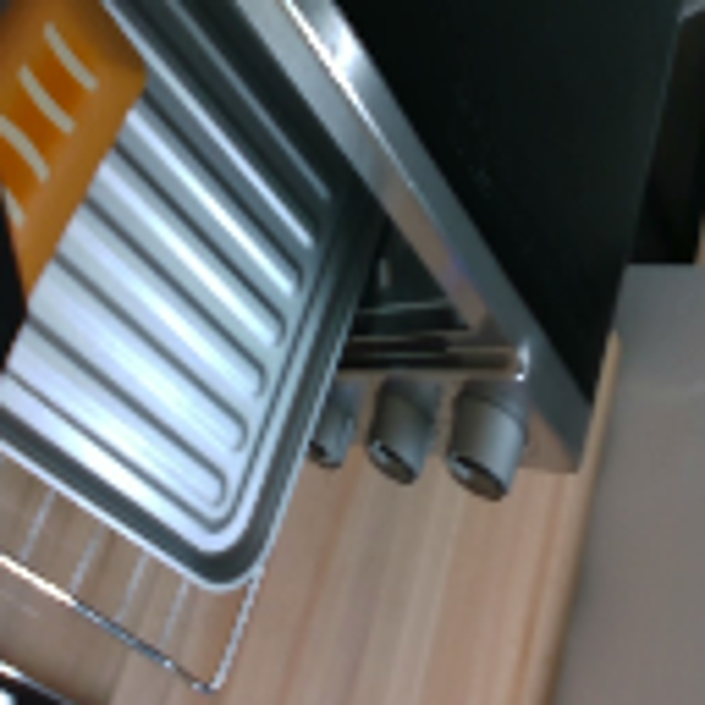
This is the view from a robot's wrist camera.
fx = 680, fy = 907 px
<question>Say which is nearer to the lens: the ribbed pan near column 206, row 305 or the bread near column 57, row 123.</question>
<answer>The bread</answer>
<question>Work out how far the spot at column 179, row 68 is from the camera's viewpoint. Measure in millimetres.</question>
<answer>309 millimetres</answer>
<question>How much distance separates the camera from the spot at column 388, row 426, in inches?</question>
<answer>13.7 inches</answer>
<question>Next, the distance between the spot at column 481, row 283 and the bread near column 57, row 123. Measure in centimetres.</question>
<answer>16.9 centimetres</answer>
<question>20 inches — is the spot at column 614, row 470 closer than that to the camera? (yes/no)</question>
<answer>No</answer>
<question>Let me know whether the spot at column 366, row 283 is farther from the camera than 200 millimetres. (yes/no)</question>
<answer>Yes</answer>
